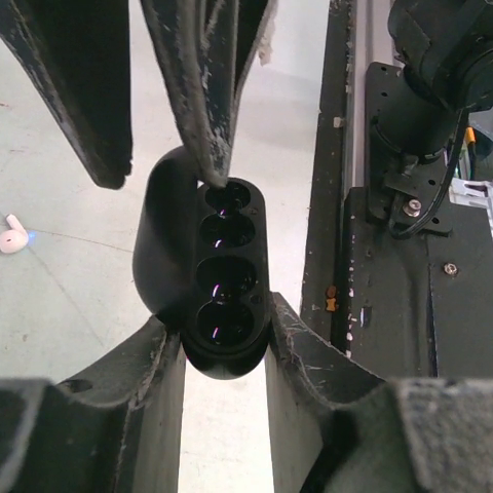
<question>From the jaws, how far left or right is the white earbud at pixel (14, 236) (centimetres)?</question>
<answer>I'd say 14.7cm left.</answer>
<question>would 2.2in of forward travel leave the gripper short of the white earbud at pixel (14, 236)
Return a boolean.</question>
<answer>True</answer>
